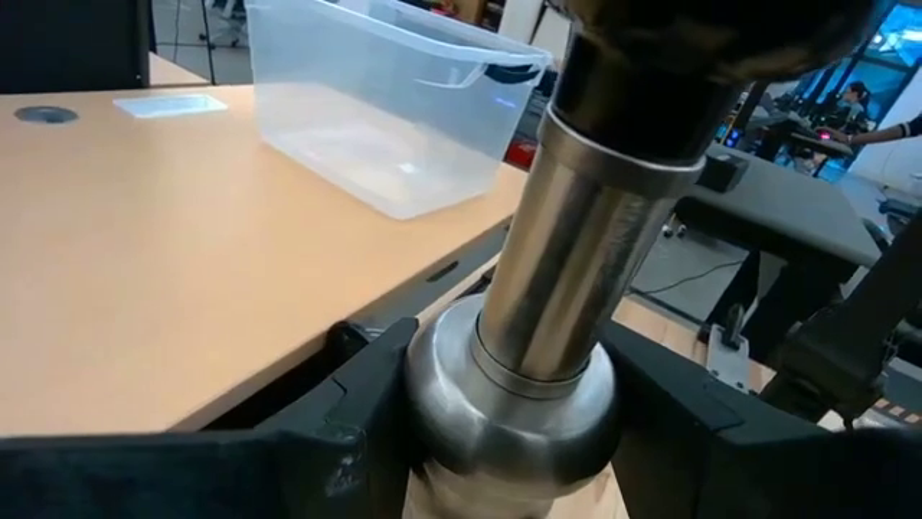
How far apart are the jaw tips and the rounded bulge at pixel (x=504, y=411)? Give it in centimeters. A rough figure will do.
3 cm
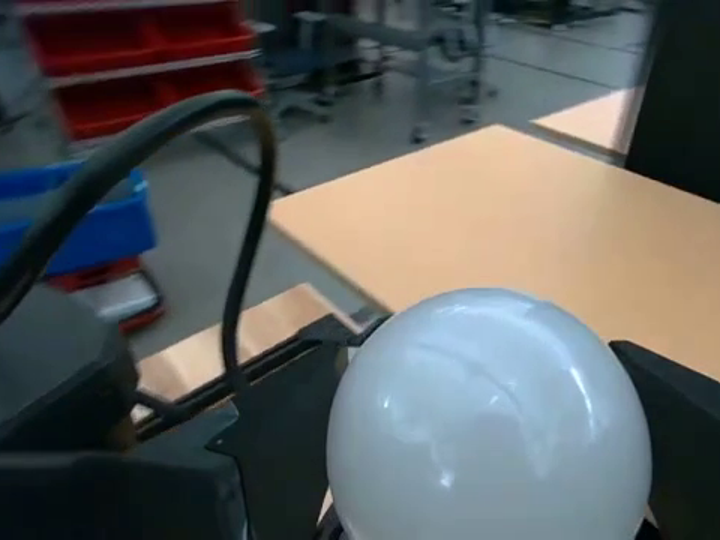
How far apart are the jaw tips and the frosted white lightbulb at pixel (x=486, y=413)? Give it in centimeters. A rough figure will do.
4 cm
